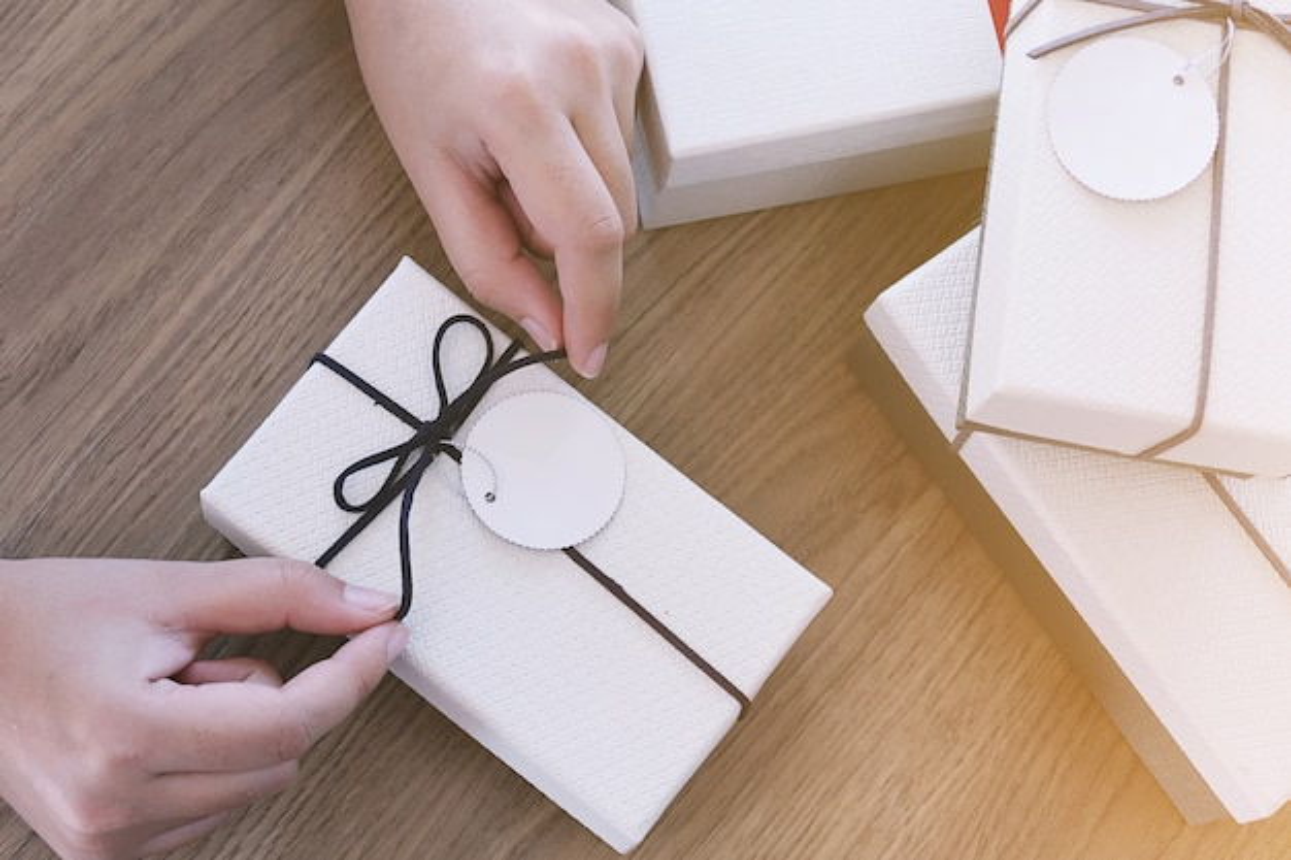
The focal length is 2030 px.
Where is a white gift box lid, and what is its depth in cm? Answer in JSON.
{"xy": [512, 594], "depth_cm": 58.1}
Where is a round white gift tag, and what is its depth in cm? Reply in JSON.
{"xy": [543, 471], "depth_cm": 59.0}
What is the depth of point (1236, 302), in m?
0.54
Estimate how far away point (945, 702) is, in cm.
62.9
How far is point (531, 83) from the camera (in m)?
0.57
